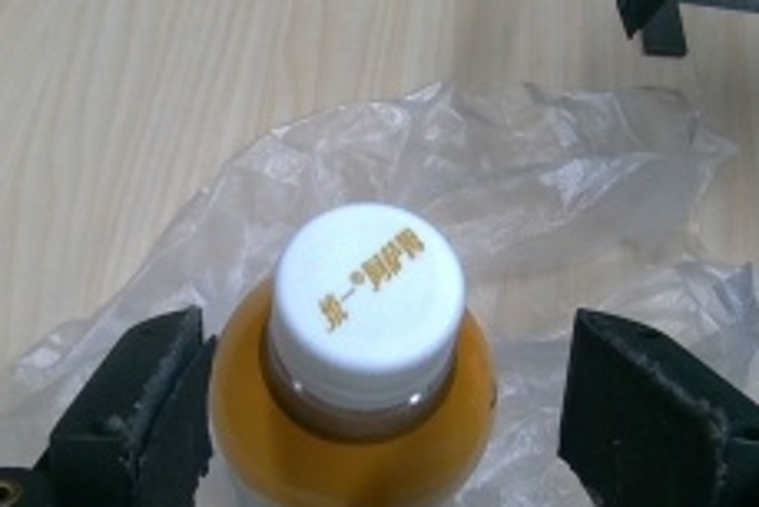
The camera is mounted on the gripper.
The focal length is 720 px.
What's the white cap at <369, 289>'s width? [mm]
27 mm

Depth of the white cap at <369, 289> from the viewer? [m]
Approximately 0.109 m.

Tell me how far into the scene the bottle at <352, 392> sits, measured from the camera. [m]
0.112 m.

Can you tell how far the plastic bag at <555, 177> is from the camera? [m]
The camera is 0.280 m from the plastic bag at <555, 177>.

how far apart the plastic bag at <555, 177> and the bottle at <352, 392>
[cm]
Roughly 19.9 cm.

